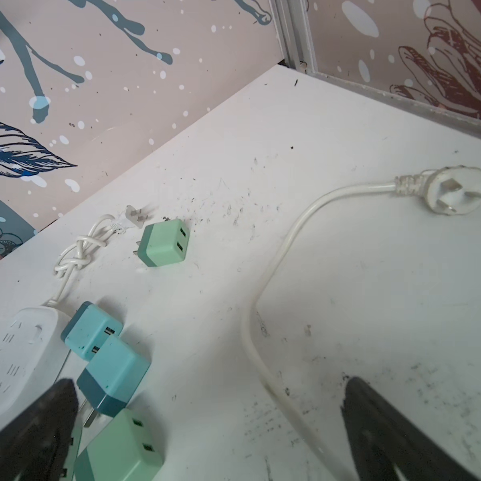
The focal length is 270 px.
If the white power strip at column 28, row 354 were pushed toward the left edge of the photo, would it get horizontally farther from the green plug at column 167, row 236?
Yes
A tool is carried from the white power strip straight over to the green plug. Does it head left or right in the picture?
Right
Treating the picture as a map oriented with north at the top, which is further south: the white power strip or the green plug?
The white power strip
Suppose the gripper picks items starting from the bottom of the frame and working up. Which of the white power strip or the green plug does it pick first?
The white power strip
